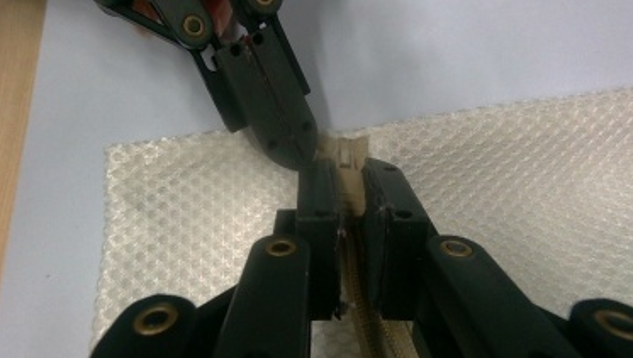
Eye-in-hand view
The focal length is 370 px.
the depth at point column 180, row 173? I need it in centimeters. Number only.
12.0
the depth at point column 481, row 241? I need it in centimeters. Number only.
11.2
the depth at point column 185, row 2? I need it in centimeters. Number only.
8.9
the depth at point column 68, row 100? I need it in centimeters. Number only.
13.8
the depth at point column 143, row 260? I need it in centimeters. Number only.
11.1
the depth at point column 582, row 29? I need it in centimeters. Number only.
15.1
